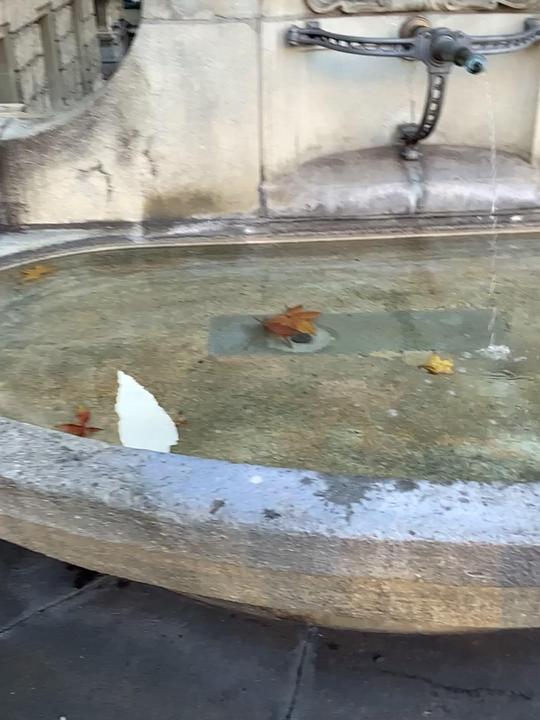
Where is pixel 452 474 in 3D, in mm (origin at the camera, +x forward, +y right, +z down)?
(2328, 501, 313)

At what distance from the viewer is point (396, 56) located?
2.29 meters

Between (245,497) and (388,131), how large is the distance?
1547 millimetres

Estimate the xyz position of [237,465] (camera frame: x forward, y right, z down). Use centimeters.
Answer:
(139, -5, 17)

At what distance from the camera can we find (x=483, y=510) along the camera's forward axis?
1.27 metres

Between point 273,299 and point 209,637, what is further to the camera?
point 273,299

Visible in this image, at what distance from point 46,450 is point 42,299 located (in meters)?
1.03

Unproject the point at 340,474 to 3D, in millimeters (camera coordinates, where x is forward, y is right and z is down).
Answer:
(2287, 191, 307)

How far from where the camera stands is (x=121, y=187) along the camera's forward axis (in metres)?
2.42

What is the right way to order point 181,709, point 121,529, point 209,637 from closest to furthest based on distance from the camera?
point 121,529, point 181,709, point 209,637

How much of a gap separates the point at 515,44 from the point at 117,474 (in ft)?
5.30

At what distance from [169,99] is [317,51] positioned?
1.44 feet

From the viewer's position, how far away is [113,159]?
2.38 m

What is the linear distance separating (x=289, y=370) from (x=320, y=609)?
1405 mm

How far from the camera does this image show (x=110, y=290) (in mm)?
2477

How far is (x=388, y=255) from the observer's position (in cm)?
258

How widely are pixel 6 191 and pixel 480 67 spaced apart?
55.6 inches

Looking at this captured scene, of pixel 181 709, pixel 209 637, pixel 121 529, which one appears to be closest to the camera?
pixel 121 529

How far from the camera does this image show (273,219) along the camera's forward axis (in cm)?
248

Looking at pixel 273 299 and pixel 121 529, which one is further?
pixel 273 299

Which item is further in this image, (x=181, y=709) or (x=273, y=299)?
(x=273, y=299)

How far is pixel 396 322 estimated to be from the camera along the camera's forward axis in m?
2.70

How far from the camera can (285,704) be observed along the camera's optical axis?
1.91 metres
